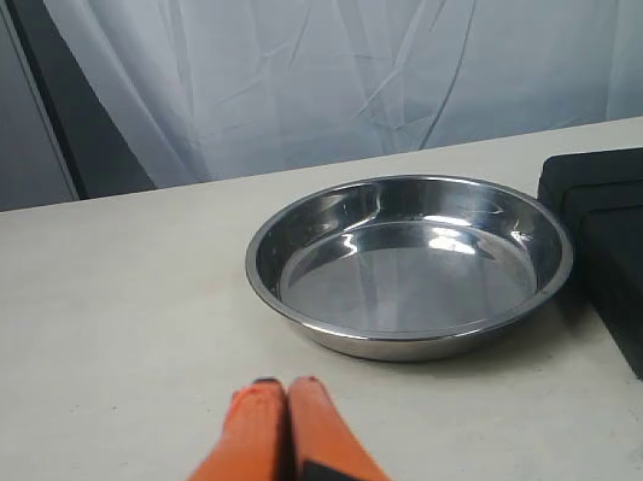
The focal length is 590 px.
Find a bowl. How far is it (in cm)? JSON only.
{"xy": [409, 260], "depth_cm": 49.6}
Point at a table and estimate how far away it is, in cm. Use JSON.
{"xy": [77, 312], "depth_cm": 50.4}
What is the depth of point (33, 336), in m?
0.485
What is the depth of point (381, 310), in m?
0.445
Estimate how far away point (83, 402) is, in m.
0.408
